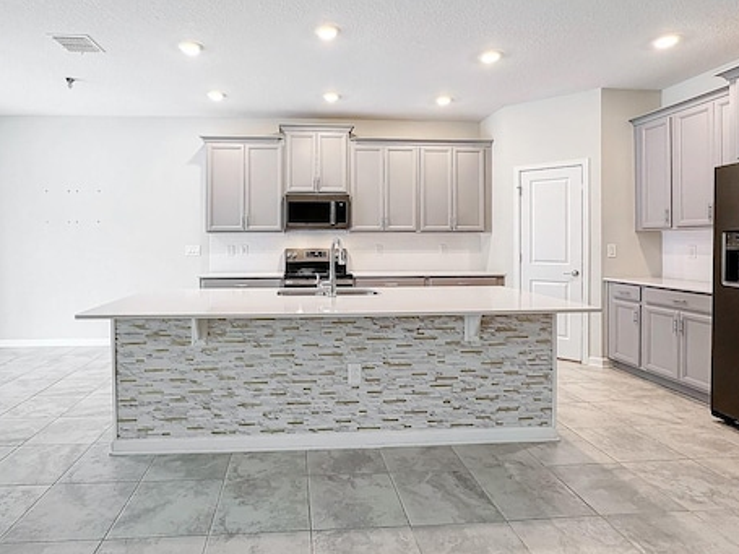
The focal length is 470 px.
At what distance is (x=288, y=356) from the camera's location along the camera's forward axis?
9.24ft

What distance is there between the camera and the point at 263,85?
4090 millimetres

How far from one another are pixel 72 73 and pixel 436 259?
13.7 ft

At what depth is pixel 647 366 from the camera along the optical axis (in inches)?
167

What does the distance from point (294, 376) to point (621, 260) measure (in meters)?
3.44

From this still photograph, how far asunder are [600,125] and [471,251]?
6.22ft

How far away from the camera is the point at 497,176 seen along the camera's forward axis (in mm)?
5397

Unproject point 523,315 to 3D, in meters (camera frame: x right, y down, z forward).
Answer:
(0.94, 0.23, 3.06)

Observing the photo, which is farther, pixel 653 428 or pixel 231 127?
pixel 231 127

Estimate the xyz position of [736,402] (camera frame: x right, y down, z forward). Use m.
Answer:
(2.27, 0.76, 3.25)

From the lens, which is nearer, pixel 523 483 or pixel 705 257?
pixel 523 483

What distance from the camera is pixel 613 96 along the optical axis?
457cm

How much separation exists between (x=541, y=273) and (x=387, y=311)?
9.92 ft

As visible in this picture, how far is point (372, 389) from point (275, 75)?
270cm

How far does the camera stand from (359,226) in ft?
17.1

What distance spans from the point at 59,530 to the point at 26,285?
13.7 feet

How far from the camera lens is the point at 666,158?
4.29 metres

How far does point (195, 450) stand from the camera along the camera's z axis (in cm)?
272

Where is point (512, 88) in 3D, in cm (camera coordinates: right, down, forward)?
(133, -179, 448)

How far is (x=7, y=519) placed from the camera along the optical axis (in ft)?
6.55

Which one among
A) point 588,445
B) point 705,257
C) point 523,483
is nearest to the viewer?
point 523,483

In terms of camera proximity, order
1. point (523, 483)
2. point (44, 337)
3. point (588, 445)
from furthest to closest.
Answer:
1. point (44, 337)
2. point (588, 445)
3. point (523, 483)

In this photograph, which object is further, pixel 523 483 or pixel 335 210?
pixel 335 210
